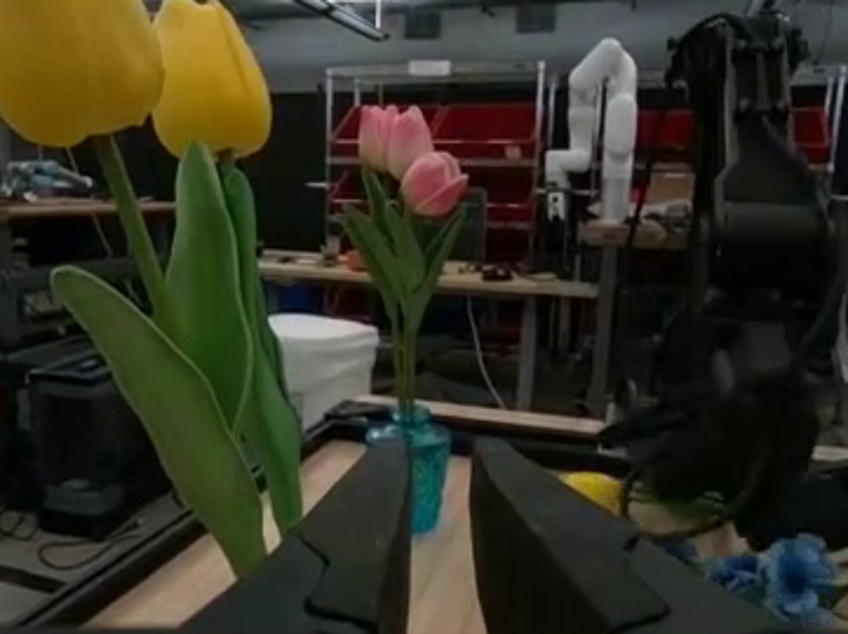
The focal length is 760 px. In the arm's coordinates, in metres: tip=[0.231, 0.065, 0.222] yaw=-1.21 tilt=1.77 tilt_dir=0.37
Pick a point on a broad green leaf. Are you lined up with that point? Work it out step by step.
Broad green leaf: pixel (217, 304)
Where the gripper would land if lowered vertically: below the image
Offset right in the image ~ -0.048 m
Offset up in the image ~ 0.067 m
Image right, in the arm's axes = (cos(yaw), sin(yaw)) = (cos(-1.21), sin(-1.21)) = (0.353, -0.936)
Image up, in the arm's axes = (-sin(yaw), cos(yaw)) = (0.936, 0.353)
Move = offset right * image right + offset up * image up = -0.048 * (0.353, -0.936) + 0.067 * (0.936, 0.353) = (0.046, 0.069) m
New position = tip + move = (0.231, 0.065) + (0.046, 0.069) = (0.277, 0.134) m
Length of the move = sqrt(0.046**2 + 0.069**2) = 0.083 m
Lined up (within 0.02 m)? 0.083 >= 0.02, so no
